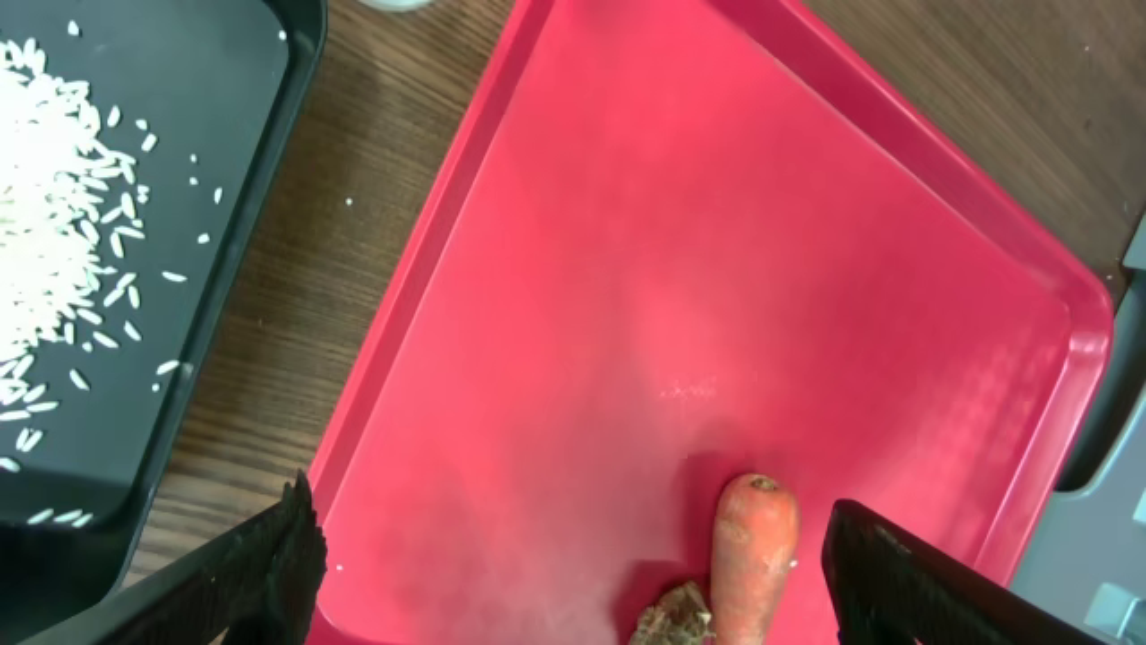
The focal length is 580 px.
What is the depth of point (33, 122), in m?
0.149
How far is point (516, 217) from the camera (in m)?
0.206
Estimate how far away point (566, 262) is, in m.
0.216
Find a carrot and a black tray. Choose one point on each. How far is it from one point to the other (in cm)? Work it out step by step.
Carrot: pixel (758, 513), depth: about 24.1 cm
Black tray: pixel (153, 43), depth: about 15.7 cm
Offset in the image plane: about 24.7 cm
Depth offset = 24.1 - 15.7 = 8.4 cm
Distance = sqrt(offset in the image plane^2 + depth offset^2) = sqrt(24.7^2 + 8.4^2) = 26.1 cm
